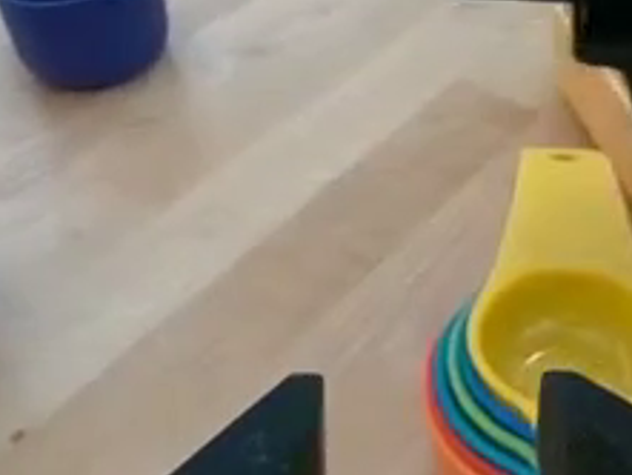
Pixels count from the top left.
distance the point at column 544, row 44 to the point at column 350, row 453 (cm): 25.9
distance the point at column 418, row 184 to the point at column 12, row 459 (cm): 19.3
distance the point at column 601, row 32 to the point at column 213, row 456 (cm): 14.7
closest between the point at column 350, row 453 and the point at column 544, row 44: point at column 350, row 453
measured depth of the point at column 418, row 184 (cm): 39.3
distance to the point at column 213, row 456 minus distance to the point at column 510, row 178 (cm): -30.8
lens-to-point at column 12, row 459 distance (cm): 30.9
